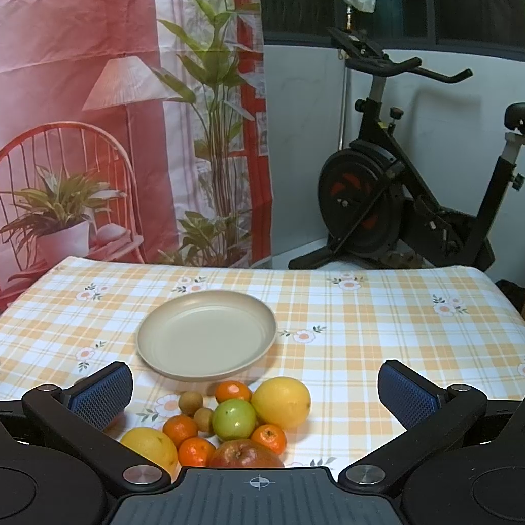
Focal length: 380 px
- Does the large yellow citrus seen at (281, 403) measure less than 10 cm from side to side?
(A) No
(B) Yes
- B
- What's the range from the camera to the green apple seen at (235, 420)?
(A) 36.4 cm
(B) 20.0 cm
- A
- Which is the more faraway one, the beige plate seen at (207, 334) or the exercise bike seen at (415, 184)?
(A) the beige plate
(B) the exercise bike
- B
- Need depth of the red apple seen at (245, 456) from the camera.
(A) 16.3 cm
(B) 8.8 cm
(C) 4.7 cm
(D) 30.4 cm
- D
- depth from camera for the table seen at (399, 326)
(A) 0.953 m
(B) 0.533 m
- B
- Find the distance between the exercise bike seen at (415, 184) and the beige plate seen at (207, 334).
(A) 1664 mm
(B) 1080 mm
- B
